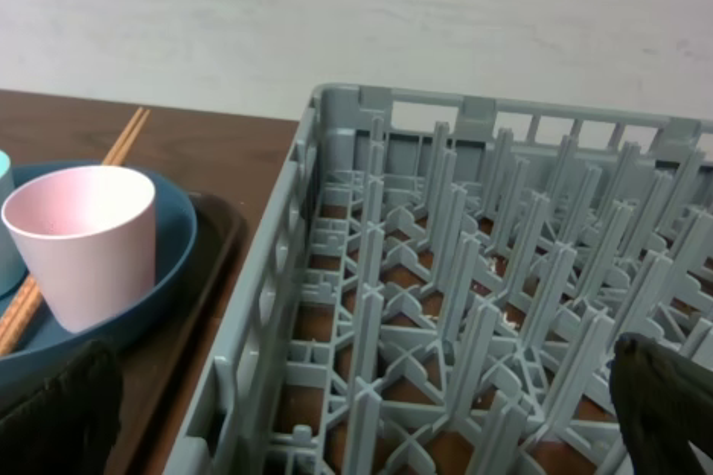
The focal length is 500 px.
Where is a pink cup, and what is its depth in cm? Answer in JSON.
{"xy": [79, 215], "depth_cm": 30.6}
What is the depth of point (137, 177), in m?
0.299
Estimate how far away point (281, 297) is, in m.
0.270
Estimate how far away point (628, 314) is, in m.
0.291
